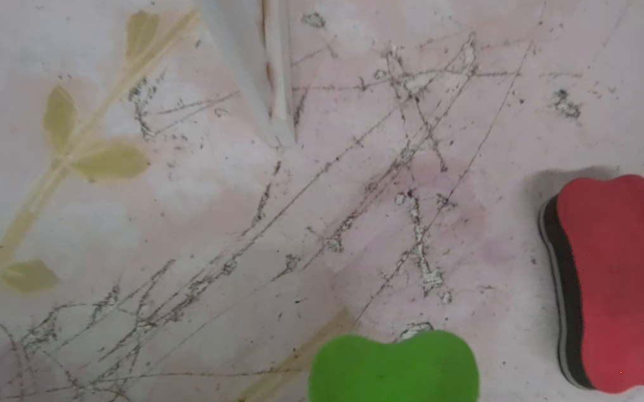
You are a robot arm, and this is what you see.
Prompt: When you look at this picture and think about how far things are from the camera, which would you say is nearer, the point at (602, 375) or the point at (540, 201)?
Response: Should be the point at (602, 375).

Prompt: Taking the point at (532, 250) as the closer one, how much farther is the point at (347, 33)?
Response: The point at (347, 33) is 3.6 centimetres farther back.

Prompt: Range to the point at (307, 31)?
Response: It's roughly 19.4 centimetres from the lens.

Prompt: What depth does the camera see the point at (161, 202) at?
Response: Somewhere near 18.2 centimetres.

Prompt: What's the depth to the point at (477, 37)?
Response: 18.3 centimetres, roughly.

